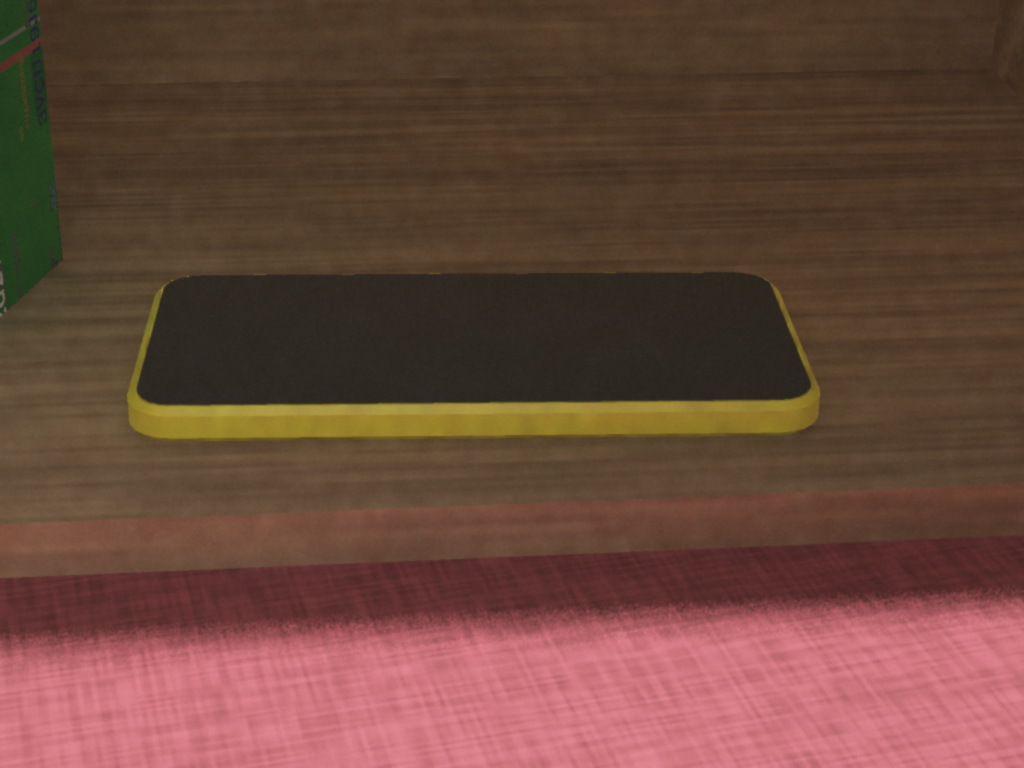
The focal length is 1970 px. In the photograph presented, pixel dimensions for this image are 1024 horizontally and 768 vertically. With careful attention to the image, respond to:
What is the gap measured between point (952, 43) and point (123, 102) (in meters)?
0.262

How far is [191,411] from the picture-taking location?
398mm

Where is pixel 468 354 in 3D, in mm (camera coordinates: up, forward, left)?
(6, 422, 9)

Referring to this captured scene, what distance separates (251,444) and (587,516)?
71mm

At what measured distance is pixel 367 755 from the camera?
0.330 m

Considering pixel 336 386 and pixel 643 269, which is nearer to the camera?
pixel 336 386

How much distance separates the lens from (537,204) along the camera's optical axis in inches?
20.58

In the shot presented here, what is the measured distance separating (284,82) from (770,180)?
0.163 meters

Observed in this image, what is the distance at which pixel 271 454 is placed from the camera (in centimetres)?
39.8

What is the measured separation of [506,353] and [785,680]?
4.16 inches

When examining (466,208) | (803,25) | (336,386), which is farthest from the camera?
(803,25)

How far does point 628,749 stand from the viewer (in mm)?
332

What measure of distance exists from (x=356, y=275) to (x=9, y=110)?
8.7 centimetres

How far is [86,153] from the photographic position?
0.553m

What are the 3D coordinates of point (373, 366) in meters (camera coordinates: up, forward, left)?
(0.004, 0.416, 0.029)

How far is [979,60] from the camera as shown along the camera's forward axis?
2.079 ft

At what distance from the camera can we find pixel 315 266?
483 mm

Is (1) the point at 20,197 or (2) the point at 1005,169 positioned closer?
(1) the point at 20,197

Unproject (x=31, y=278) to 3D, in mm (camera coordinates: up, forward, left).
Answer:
(25, 467, 114)

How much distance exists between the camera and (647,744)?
13.13 inches

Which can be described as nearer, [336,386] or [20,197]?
[336,386]

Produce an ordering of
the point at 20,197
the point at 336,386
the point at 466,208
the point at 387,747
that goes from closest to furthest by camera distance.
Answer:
the point at 387,747
the point at 336,386
the point at 20,197
the point at 466,208

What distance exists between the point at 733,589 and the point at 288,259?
163 mm
